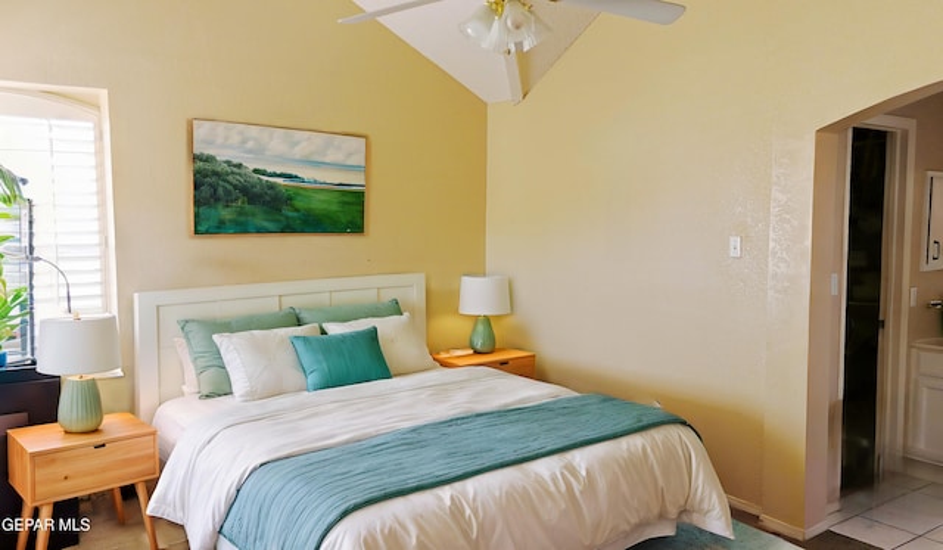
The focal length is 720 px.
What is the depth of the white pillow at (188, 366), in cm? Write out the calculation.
Edges: (182, 337), (191, 395)
Actual span ≈ 31.2 cm
Apparent span = √((191 − 182)² + (395 − 337)²) = 59 px
Distance from the camera = focal length × actual span / apparent span = 720 × 31.2 / 59 = 380.7 cm
